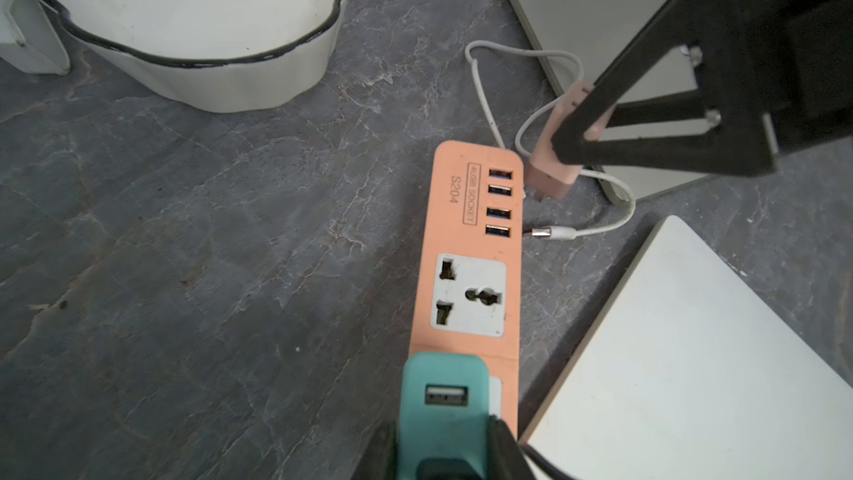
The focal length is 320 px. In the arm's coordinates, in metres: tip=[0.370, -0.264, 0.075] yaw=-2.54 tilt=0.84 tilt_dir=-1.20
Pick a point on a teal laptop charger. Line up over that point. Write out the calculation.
Teal laptop charger: pixel (447, 380)
Going straight down, the gripper lands at: (439, 435)
Offset right in the picture ≈ 0.001 m
Offset up in the picture ≈ 0.014 m
Picture right, in the arm's axes = (cos(yaw), sin(yaw)) = (cos(-2.54), sin(-2.54)) = (-0.824, -0.566)
Picture up, in the arm's axes = (-sin(yaw), cos(yaw)) = (0.566, -0.824)
Move = offset right * picture right + offset up * picture up = 0.001 * (-0.824, -0.566) + 0.014 * (0.566, -0.824) = (0.007, -0.012) m
New position = tip + move = (0.370, -0.264) + (0.007, -0.012) = (0.377, -0.276) m
Length of the move = sqrt(0.007^2 + (-0.012)^2) = 0.014 m
Lined up already (within 0.02 m)? 0.014 < 0.02, so yes
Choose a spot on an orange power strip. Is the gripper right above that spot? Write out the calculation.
Orange power strip: pixel (466, 311)
Going straight down, the gripper lands at: (439, 435)
Offset right in the picture ≈ 0.022 m
Offset up in the picture ≈ 0.041 m
Picture right, in the arm's axes = (cos(yaw), sin(yaw)) = (cos(-2.54), sin(-2.54)) = (-0.824, -0.566)
Picture up, in the arm's axes = (-sin(yaw), cos(yaw)) = (0.566, -0.824)
Move = offset right * picture right + offset up * picture up = 0.022 * (-0.824, -0.566) + 0.041 * (0.566, -0.824) = (0.005, -0.046) m
New position = tip + move = (0.370, -0.264) + (0.005, -0.046) = (0.375, -0.310) m
Length of the move = sqrt(0.005^2 + (-0.046)^2) = 0.046 m
Lined up (within 0.02 m)? 0.046 >= 0.02, so no
